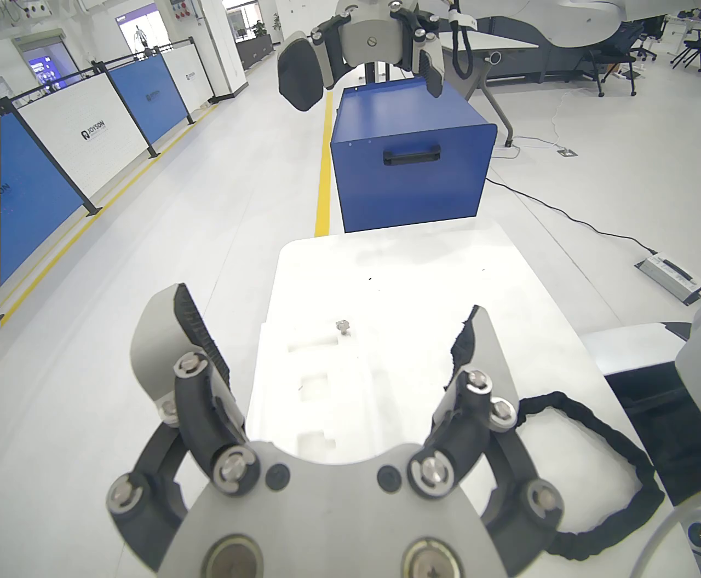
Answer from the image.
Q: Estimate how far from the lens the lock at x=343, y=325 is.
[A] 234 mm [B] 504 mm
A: B
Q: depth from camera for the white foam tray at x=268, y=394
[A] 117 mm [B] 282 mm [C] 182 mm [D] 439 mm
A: D
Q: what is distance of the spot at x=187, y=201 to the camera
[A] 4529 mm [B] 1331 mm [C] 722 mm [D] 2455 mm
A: D
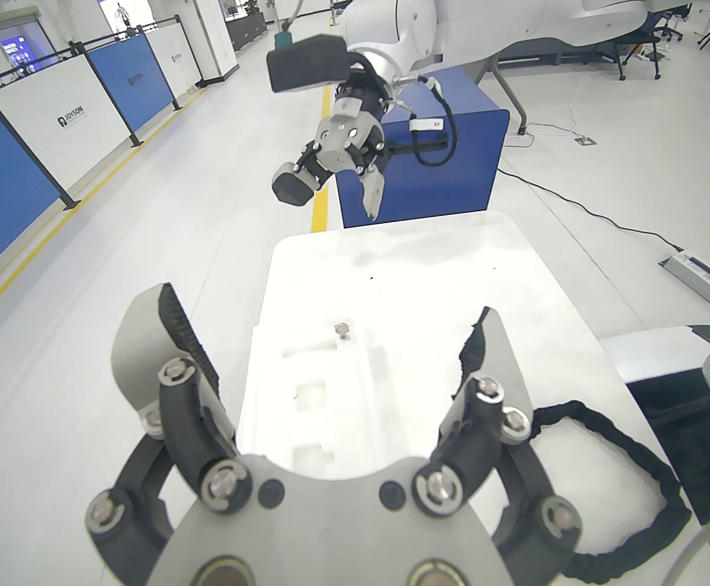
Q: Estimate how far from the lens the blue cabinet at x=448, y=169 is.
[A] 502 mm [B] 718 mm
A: B
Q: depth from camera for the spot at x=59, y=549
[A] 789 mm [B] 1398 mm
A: A
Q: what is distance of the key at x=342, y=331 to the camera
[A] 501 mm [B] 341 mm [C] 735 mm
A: A
